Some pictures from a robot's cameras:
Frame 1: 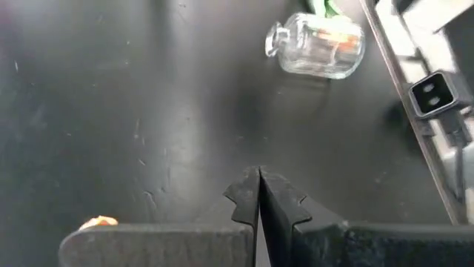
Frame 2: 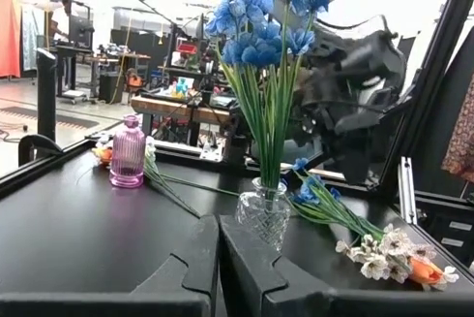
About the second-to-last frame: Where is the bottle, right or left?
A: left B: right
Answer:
B: right
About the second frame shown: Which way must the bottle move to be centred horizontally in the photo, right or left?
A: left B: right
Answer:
B: right
